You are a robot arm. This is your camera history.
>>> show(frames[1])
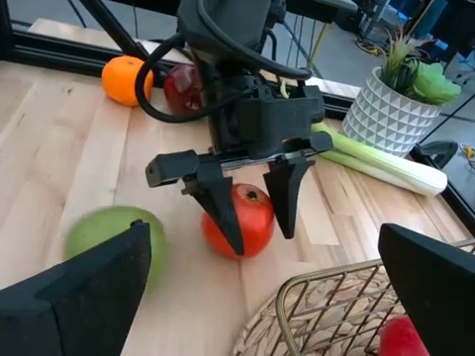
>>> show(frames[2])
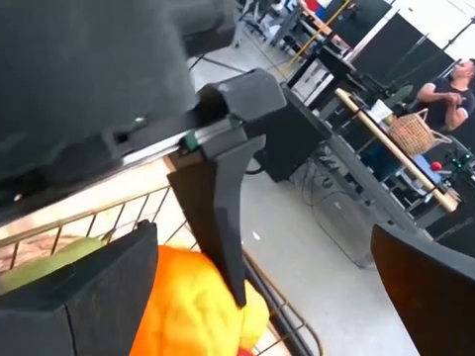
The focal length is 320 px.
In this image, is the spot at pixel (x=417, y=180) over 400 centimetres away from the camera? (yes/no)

no

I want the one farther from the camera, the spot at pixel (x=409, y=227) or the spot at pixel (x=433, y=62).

the spot at pixel (x=433, y=62)

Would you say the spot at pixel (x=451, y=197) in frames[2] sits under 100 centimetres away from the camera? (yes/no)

no

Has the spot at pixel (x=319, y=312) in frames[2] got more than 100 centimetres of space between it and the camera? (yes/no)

yes

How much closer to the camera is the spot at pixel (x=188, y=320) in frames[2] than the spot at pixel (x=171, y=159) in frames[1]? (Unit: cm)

12.8 centimetres

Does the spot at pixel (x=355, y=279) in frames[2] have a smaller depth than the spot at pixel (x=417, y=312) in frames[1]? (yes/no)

no

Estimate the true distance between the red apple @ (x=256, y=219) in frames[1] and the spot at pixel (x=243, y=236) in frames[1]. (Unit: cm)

2.0 centimetres

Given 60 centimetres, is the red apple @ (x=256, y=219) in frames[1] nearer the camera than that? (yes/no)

yes

